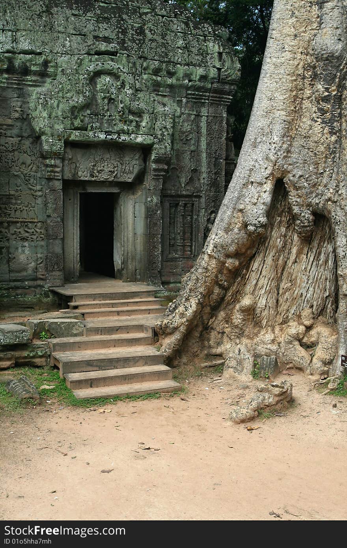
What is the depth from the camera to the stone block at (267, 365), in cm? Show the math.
Opposite edges: (253, 367), (279, 367)
Actual size across the line of sight ≈ 31.0 cm
Size in the image = 279 − 253 = 26 px
Focal length ≈ 570 px
Distance = focal length × actual size ÷ size in the image = 570 × 31.0 ÷ 26 = 679.6 cm
